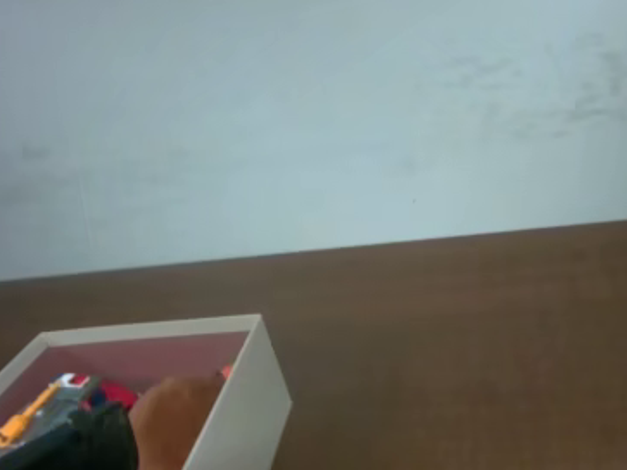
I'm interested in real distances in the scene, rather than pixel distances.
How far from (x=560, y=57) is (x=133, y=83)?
0.47m

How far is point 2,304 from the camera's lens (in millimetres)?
813

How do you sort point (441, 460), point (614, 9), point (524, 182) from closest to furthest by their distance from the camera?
point (441, 460), point (614, 9), point (524, 182)

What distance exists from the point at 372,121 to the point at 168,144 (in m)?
0.25

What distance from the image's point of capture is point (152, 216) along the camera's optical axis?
2.480 ft

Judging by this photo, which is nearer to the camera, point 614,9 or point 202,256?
point 614,9

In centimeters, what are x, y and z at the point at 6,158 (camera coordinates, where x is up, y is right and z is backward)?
(9.6, -37.7, -76.3)

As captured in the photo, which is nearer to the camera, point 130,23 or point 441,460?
point 441,460

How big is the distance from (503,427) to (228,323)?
0.22 m

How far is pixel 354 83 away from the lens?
2.003 feet

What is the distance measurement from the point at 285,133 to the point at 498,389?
1.228ft

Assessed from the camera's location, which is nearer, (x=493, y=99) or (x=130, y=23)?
(x=493, y=99)

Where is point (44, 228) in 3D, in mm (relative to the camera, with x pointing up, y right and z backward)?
(9, -350, -806)

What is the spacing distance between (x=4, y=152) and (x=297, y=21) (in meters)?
0.42

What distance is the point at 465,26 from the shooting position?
55.3cm

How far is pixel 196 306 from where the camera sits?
2.220ft

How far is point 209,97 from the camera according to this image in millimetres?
659

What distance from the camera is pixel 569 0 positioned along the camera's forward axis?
516 millimetres

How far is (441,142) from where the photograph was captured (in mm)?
617

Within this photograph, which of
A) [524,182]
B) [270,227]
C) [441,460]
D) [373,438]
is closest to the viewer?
[441,460]

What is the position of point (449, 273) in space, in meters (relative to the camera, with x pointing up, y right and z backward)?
(-0.043, 0.151, -0.603)

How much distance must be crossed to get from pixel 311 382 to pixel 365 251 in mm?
231

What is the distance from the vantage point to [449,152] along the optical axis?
24.43 inches
